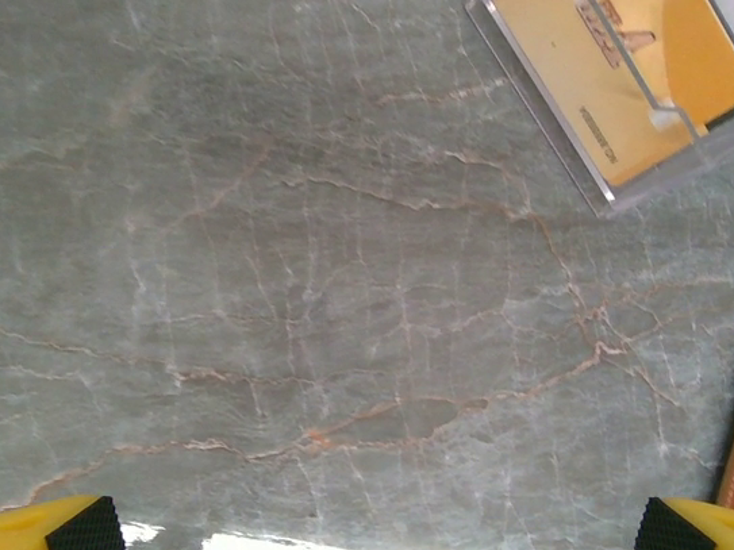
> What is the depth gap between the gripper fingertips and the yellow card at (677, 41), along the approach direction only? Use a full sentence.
Ignoring sideways offset, the yellow card at (677, 41) is ahead of the fingertips along the approach axis by 14.1 centimeters.
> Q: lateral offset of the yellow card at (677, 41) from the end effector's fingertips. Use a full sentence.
Measured left/right from the fingertips, the yellow card at (677, 41) sits 10.3 centimeters right.
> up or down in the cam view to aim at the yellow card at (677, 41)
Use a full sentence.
In the camera picture, the vertical way to aim at the yellow card at (677, 41) is up.
